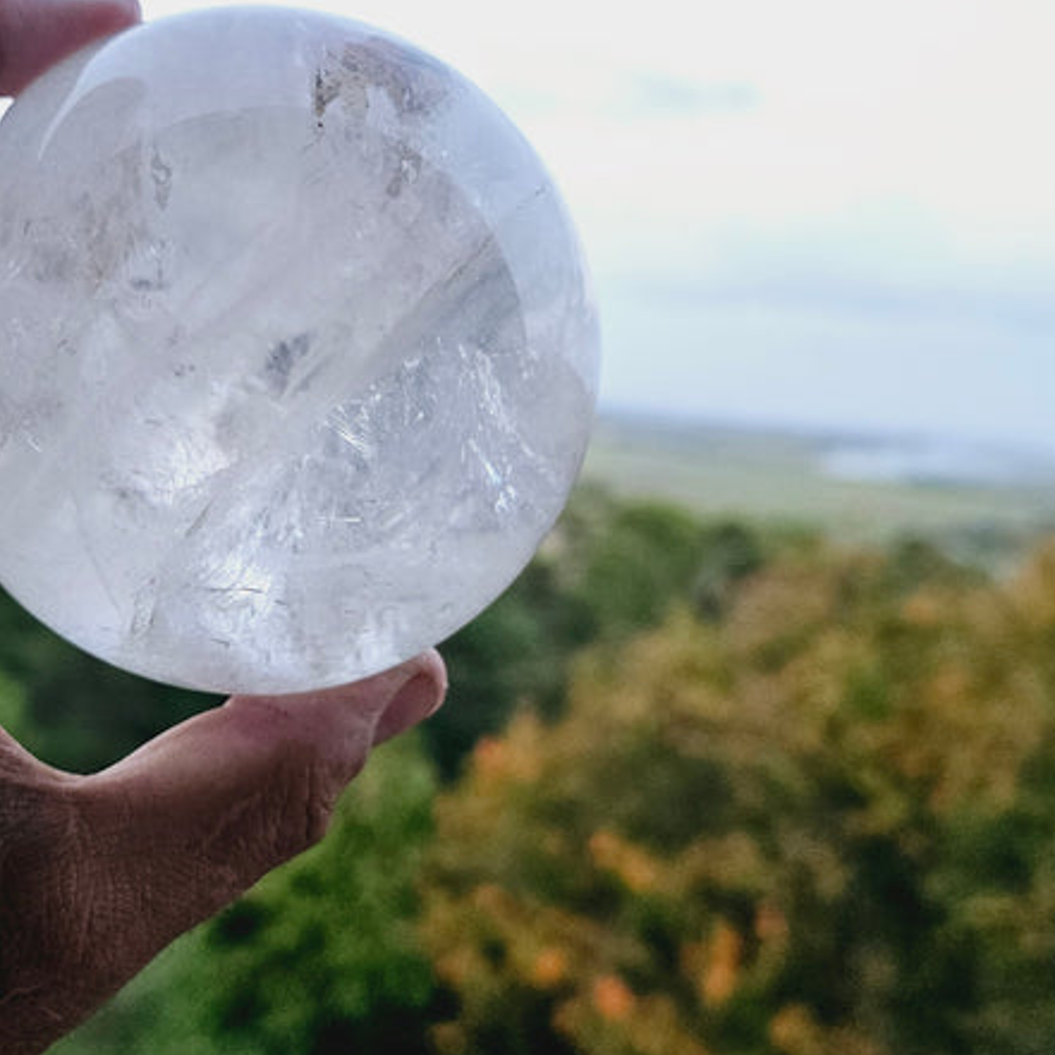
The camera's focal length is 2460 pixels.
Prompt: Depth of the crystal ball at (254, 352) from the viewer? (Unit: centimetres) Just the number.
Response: 29.8

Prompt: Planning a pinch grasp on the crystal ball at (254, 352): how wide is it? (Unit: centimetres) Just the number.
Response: 8.5

